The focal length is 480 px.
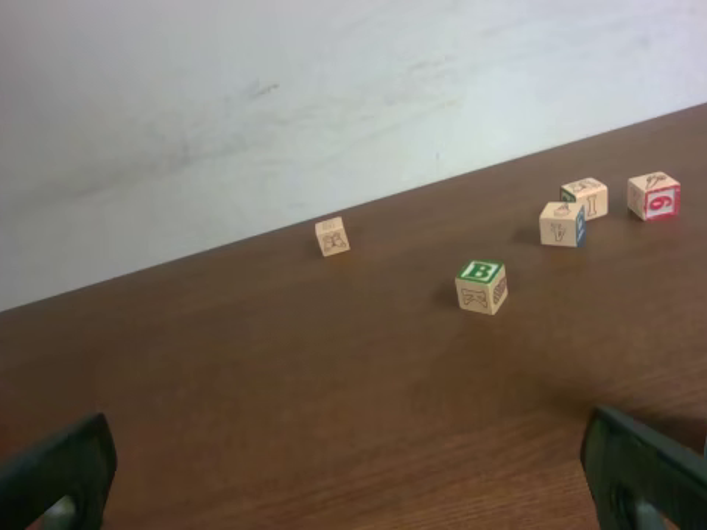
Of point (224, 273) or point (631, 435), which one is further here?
point (224, 273)

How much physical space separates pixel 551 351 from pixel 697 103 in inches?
19.61

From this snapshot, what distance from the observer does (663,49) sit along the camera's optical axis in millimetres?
577

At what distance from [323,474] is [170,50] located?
46.6 centimetres

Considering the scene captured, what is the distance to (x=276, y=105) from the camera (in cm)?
56.1

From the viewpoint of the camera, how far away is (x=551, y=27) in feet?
1.808

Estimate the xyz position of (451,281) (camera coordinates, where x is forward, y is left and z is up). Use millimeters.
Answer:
(432, -88, -15)

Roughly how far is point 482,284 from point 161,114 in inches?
16.39

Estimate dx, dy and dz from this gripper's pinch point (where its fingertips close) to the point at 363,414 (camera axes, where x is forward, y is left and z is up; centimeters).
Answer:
(23.4, -0.8, -6.9)

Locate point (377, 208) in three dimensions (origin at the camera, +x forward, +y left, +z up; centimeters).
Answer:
(60.6, -3.1, 7.2)

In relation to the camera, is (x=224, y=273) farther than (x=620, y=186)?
Yes

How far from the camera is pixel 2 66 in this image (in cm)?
51.1

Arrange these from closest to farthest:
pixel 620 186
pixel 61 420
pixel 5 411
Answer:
pixel 61 420 → pixel 5 411 → pixel 620 186

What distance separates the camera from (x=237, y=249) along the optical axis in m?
0.614

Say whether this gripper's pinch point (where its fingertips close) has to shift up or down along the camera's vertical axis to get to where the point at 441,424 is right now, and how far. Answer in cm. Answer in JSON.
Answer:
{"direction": "down", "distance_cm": 6.8}

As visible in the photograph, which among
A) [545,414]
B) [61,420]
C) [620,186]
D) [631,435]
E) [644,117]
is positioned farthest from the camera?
[644,117]

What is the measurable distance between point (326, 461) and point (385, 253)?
0.825 feet

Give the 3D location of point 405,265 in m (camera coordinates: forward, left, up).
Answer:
(0.477, -0.052, -0.001)

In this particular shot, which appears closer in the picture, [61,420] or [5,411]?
[61,420]

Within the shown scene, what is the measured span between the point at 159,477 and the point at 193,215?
36.4 cm

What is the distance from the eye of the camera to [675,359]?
11.74 inches

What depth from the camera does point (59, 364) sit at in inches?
19.41

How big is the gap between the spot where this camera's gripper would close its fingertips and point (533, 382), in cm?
25.2

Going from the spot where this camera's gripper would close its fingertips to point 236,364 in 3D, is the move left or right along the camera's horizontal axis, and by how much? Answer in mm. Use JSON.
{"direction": "left", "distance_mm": 100}

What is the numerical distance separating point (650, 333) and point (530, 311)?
0.266 feet

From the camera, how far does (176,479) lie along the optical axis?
323 millimetres

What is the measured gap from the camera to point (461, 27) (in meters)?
0.542
